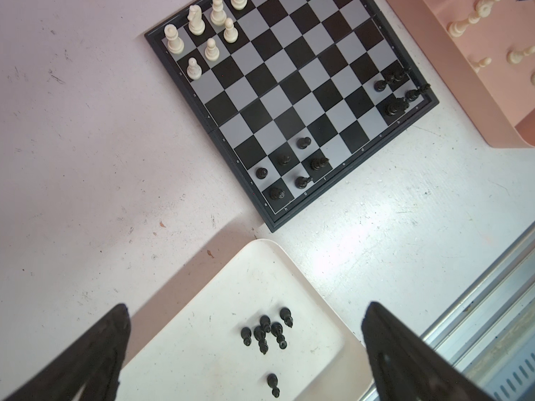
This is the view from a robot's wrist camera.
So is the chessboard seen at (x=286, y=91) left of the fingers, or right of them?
Right
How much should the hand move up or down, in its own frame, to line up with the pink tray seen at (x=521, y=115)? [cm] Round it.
2 cm up
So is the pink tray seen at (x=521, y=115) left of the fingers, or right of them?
Right
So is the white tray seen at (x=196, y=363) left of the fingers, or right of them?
Left
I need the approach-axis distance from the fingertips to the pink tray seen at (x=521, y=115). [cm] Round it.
25 cm
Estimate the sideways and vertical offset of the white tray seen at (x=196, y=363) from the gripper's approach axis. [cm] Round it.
5 cm left, 20 cm down
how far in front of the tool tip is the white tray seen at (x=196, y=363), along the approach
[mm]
95 mm
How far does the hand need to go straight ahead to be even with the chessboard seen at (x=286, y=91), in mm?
226 mm
